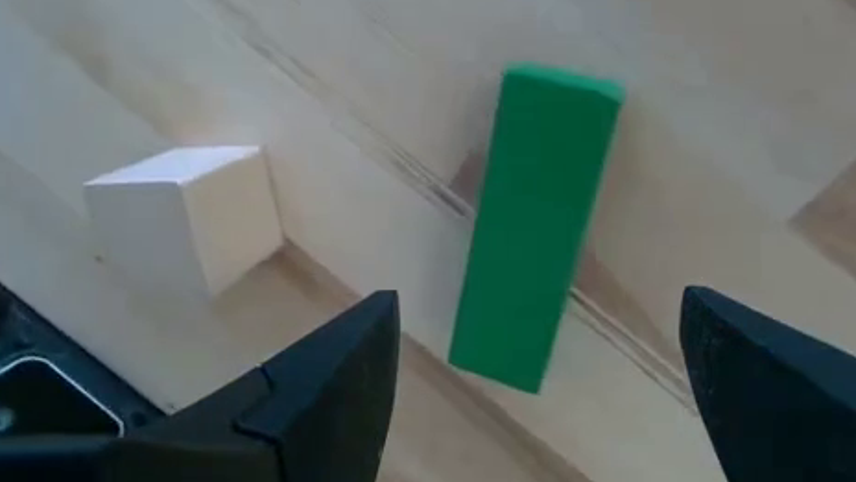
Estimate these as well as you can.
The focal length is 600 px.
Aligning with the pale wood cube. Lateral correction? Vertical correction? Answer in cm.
Left by 8.1 cm, up by 0.7 cm
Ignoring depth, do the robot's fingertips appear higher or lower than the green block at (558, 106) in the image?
Lower
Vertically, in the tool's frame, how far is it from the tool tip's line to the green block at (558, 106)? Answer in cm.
Up by 3.3 cm
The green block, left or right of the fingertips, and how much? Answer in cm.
Right by 0.4 cm
